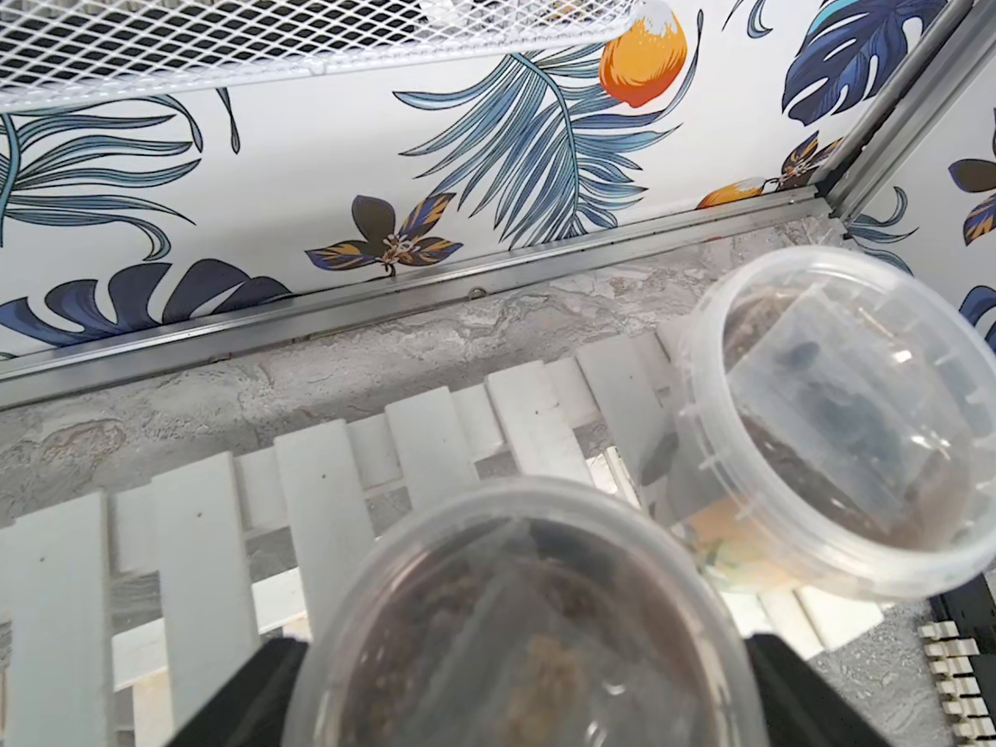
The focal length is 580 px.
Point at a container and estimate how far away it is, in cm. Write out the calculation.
Position in the image: (838, 468)
Opposite edges: (803, 584), (899, 271)
Size in the image = √((899 - 803)² + (584 - 271)²) = 327 px
Physical size ≈ 6.9 cm
Distance = focal length · physical size / size in the image = 580 · 6.9 / 327 = 12.2 cm
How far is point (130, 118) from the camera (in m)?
0.342
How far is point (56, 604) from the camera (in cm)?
13.5
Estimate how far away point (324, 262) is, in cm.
49.2
